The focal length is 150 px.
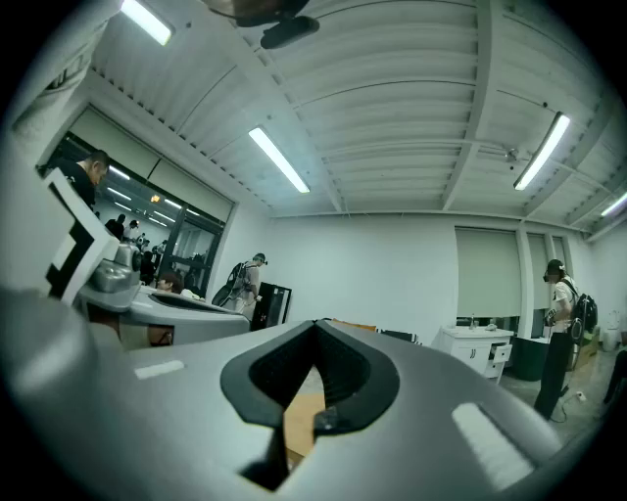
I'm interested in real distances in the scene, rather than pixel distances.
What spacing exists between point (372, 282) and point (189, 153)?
3329 millimetres

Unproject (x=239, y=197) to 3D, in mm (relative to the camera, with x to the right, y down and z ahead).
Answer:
(-1420, -992, 2581)

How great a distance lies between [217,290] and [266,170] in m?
2.190

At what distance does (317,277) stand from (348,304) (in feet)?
2.186

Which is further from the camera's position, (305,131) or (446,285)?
(446,285)

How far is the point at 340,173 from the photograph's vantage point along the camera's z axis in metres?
1.841

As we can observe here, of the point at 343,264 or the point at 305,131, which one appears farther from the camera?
the point at 343,264

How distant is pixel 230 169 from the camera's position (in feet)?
7.030

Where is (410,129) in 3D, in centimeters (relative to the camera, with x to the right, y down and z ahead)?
(89.2, -110.5, 100.6)

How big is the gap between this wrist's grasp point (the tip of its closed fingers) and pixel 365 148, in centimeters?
179.5

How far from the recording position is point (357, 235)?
236.1 centimetres

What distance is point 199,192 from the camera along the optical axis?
2118mm

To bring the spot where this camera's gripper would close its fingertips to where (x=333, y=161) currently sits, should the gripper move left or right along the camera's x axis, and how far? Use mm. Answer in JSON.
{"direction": "right", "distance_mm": 245}

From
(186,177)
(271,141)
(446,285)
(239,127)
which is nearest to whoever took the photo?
(271,141)

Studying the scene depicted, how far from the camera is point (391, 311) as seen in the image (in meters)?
1.815

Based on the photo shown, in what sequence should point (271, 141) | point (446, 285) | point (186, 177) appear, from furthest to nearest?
point (186, 177), point (446, 285), point (271, 141)

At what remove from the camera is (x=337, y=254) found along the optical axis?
2.412m

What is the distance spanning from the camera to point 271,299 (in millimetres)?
2315

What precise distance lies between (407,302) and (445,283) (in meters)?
0.593

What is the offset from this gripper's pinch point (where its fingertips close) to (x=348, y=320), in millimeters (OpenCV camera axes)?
(508, 997, 1934)

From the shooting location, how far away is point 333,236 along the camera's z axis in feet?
8.358

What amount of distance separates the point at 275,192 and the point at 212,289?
6.830ft

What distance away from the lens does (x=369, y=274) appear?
209.9 cm

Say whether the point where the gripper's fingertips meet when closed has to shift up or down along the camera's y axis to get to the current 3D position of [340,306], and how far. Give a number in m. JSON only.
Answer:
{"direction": "down", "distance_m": 0.818}

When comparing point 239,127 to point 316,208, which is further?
point 316,208

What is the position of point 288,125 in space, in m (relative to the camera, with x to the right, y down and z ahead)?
(-0.266, -1.283, 1.274)

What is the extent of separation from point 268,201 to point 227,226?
984 mm
